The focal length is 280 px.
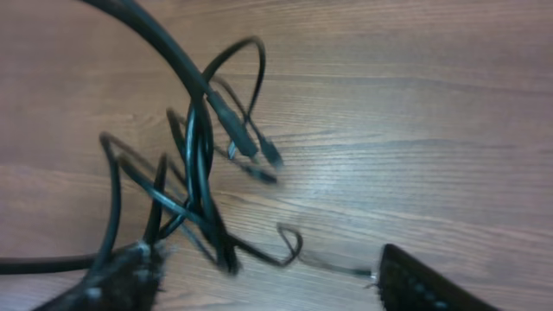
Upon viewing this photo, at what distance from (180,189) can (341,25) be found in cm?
40.4

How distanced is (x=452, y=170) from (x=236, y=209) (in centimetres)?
33.7

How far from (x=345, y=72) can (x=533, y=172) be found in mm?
311

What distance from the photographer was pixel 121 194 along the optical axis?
0.495m

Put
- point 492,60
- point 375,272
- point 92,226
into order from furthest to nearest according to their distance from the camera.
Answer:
point 92,226, point 492,60, point 375,272

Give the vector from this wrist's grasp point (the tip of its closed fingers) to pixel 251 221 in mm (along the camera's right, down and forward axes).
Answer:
(-35, 73, 354)

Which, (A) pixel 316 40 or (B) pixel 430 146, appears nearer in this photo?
(B) pixel 430 146

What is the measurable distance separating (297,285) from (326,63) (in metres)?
0.364

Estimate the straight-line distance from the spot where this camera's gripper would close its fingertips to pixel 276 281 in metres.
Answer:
0.366

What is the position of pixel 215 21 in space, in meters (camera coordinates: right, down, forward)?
(-0.113, -0.257, 0.541)

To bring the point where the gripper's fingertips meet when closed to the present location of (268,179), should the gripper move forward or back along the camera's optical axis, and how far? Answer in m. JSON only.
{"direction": "forward", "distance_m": 0.365}

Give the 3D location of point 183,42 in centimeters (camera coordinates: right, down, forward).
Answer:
(-17.6, -21.6, 54.3)

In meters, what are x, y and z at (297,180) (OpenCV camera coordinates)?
(0.038, 0.042, 0.452)

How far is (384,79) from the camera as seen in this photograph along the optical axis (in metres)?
0.463

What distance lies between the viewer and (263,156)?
1.538ft

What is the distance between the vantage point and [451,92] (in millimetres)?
442

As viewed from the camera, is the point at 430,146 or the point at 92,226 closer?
the point at 430,146

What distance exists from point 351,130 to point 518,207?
0.256 metres

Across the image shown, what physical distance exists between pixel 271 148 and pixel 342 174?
123 millimetres

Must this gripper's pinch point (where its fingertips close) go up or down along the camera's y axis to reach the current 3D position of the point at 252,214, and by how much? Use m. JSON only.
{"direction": "down", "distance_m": 0.062}

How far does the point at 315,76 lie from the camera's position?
48.4 cm

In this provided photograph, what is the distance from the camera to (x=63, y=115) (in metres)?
0.552

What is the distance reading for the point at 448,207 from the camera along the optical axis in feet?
1.339

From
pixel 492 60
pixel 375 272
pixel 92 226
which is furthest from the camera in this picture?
pixel 92 226

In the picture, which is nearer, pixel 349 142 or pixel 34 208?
pixel 349 142

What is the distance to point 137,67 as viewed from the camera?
1.797 ft

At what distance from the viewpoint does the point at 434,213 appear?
409mm
